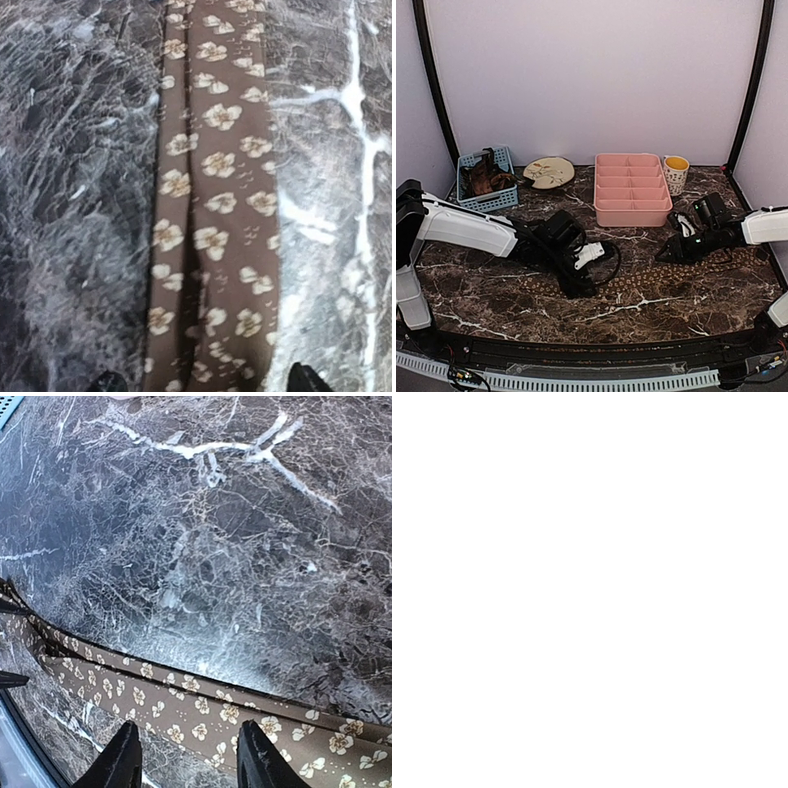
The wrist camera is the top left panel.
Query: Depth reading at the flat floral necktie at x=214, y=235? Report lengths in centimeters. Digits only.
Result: 12.6
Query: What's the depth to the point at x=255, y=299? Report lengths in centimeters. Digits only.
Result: 12.1
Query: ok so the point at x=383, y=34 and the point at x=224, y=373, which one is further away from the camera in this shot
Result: point at x=383, y=34
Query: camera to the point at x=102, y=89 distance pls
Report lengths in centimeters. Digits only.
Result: 13.4
